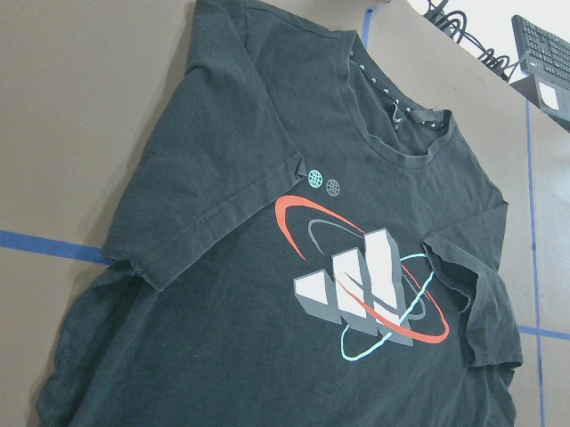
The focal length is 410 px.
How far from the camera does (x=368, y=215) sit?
439 millimetres

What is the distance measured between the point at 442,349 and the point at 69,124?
435 mm

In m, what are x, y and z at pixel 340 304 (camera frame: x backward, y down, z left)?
(-0.399, 0.086, -0.053)

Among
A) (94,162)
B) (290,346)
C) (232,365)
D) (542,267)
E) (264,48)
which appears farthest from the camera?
(542,267)

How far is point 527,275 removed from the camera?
2.066 feet

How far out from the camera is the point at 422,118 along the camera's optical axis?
1.684 feet

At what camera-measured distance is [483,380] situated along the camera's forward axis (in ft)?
1.643

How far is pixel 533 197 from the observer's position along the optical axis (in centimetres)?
68.4

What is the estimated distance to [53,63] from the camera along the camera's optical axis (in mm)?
283

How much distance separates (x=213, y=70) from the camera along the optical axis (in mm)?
341

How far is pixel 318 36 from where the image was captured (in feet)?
1.427

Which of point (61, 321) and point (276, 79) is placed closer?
point (61, 321)

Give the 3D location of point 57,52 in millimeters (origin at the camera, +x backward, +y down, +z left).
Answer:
(-286, -113, 158)

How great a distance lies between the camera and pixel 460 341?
0.492 meters

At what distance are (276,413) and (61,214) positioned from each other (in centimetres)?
22.5

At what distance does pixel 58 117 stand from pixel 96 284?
116 mm

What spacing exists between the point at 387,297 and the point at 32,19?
0.390m

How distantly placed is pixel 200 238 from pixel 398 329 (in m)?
0.247

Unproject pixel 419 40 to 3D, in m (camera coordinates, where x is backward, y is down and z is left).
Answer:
(-0.557, -0.236, -0.181)

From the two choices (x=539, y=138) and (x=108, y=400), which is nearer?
(x=108, y=400)

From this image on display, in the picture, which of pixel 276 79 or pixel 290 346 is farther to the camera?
pixel 276 79

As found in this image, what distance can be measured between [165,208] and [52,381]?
0.423 feet

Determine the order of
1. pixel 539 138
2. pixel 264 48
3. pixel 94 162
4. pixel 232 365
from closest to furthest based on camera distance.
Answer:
pixel 94 162 → pixel 232 365 → pixel 264 48 → pixel 539 138
